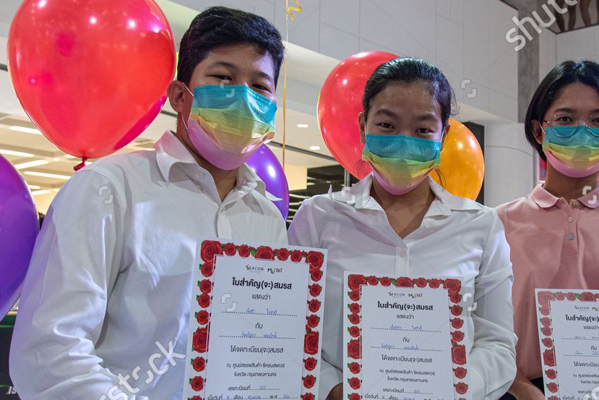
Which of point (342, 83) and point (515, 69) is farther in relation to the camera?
point (515, 69)

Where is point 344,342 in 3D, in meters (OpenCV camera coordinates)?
(0.08, 0.26, 1.25)

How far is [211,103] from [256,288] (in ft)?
1.25

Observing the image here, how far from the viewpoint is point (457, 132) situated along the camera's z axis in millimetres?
3185

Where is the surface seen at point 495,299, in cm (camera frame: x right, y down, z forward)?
(41, 21, 139)

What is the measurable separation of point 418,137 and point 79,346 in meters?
0.75

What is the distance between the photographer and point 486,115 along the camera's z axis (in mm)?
7535

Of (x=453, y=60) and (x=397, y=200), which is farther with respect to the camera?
(x=453, y=60)

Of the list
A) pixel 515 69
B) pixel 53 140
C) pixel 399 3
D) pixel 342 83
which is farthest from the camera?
pixel 515 69

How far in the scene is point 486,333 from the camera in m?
1.37

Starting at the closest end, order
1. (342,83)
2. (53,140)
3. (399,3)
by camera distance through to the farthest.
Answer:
(53,140), (342,83), (399,3)

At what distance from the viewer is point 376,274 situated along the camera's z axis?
1293mm

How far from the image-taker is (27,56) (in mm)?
1932

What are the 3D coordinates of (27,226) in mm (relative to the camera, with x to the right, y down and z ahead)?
(-562, 55, 1453)

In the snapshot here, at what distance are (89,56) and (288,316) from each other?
3.36 feet

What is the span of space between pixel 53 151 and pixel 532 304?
7729 mm

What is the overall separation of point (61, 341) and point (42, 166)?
8966 mm

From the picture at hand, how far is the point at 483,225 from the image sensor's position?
142cm

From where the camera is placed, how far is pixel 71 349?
1.09 m

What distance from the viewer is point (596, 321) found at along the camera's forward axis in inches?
55.1

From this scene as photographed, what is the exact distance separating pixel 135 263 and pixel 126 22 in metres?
0.87

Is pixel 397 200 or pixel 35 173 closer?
pixel 397 200

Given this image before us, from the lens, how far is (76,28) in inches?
73.8
